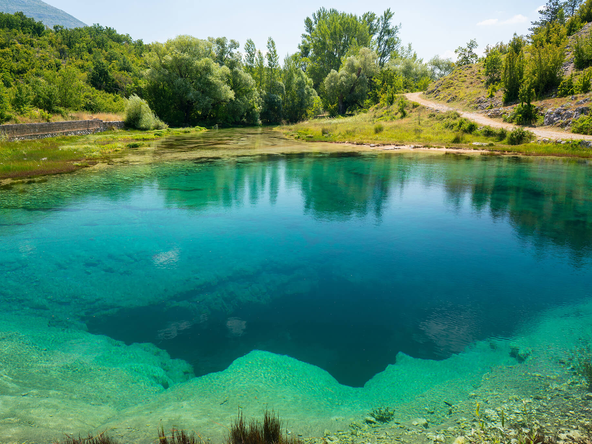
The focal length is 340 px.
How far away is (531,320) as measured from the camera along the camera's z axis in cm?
598

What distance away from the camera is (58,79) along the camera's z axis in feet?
126

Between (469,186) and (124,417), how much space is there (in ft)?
50.9

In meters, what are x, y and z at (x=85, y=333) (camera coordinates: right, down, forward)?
(-3.55, 1.89, 5.69)

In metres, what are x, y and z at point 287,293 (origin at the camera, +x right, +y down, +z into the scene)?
(-0.17, 1.50, 7.03)

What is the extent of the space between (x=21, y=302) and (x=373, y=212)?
9976mm

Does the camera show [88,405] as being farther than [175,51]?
No

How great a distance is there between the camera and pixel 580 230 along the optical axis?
9929 millimetres

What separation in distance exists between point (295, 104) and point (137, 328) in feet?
205

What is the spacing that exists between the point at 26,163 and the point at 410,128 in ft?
98.4

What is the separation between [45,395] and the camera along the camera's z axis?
13.7ft

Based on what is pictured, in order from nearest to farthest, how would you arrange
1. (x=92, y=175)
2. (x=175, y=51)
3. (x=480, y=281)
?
1. (x=480, y=281)
2. (x=92, y=175)
3. (x=175, y=51)

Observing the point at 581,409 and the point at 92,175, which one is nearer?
the point at 581,409

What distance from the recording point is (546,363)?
4863 millimetres

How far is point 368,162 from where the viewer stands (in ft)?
70.2

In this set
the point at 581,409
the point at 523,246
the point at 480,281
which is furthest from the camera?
the point at 523,246

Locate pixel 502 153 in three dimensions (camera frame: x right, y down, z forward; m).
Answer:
(13.89, -4.61, 22.51)

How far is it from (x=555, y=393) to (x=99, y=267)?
887 centimetres

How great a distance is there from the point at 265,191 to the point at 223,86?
3790cm

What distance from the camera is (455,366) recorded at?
16.2 ft

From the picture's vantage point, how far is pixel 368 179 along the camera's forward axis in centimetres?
1703

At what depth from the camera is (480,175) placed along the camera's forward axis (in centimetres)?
1724

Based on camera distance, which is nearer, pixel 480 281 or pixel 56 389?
pixel 56 389
